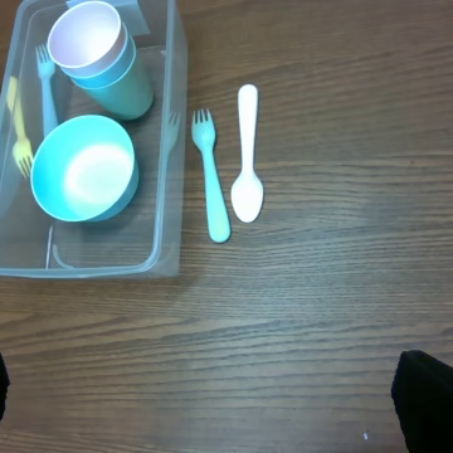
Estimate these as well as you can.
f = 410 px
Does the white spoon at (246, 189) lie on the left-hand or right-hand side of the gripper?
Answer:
right
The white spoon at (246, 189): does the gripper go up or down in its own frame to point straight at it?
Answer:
down
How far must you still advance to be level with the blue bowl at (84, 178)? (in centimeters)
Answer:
about 37.3 centimeters
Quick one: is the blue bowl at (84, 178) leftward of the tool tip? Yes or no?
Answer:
yes
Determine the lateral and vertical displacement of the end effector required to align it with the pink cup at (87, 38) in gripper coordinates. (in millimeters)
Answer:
left 105 millimeters; up 72 millimeters
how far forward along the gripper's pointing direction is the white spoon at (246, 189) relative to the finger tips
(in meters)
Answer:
about 0.331 meters
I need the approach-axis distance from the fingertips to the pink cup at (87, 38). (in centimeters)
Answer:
about 35.9 centimeters
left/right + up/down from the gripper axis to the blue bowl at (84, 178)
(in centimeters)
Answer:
left 12.7 centimeters; down 7.3 centimeters
